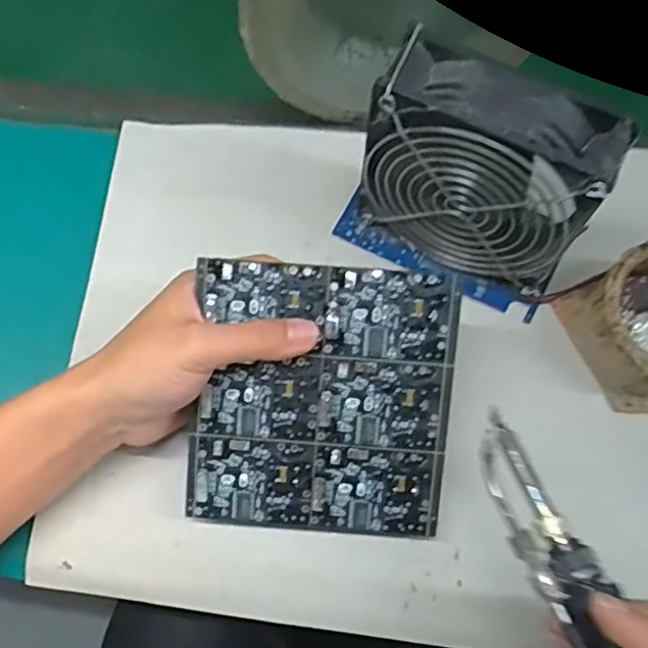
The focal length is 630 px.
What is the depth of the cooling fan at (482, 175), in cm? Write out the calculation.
Edges: (374, 87), (610, 193)
Physical size ~ 14.3 cm
Size in the image = sqrt((610 - 374)**2 + (193 - 87)**2) = 259 px
Distance from the camera = focal length * physical size / size in the image = 630 * 14.3 / 259 = 34.8 cm
